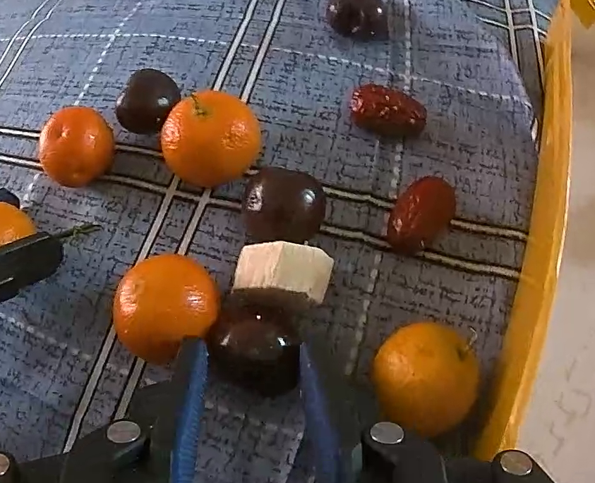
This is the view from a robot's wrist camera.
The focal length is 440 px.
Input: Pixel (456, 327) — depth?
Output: Approximately 0.144 metres
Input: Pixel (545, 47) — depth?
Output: Approximately 0.182 metres
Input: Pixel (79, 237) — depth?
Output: Approximately 0.163 metres
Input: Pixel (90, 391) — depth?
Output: Approximately 0.138 metres
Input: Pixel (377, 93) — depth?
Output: Approximately 0.164 metres
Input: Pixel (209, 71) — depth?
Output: Approximately 0.192 metres
